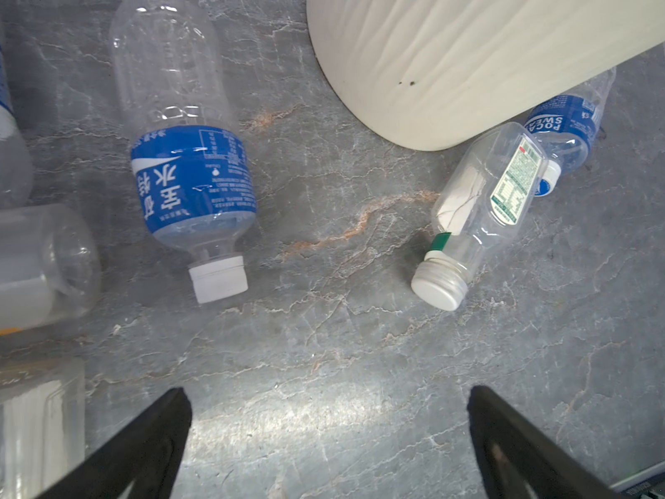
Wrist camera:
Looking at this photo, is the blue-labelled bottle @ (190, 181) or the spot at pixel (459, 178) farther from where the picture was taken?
The spot at pixel (459, 178).
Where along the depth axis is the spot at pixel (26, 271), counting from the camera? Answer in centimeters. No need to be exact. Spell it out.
Twelve centimetres.
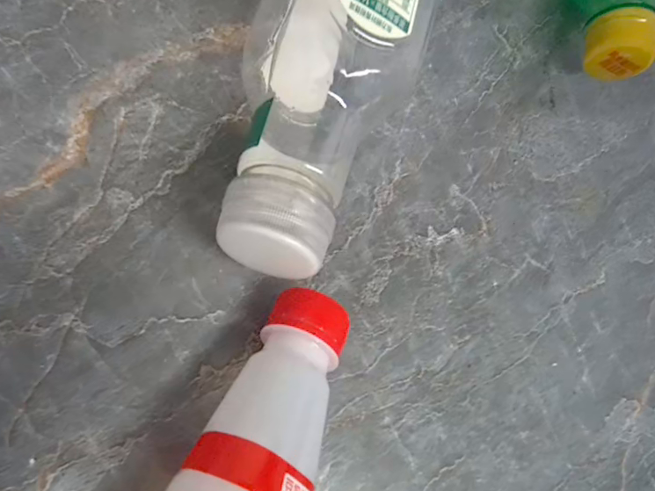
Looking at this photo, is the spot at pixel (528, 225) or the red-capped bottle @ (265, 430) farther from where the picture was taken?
The spot at pixel (528, 225).
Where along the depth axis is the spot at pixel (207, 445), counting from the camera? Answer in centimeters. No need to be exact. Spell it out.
Eighteen centimetres.
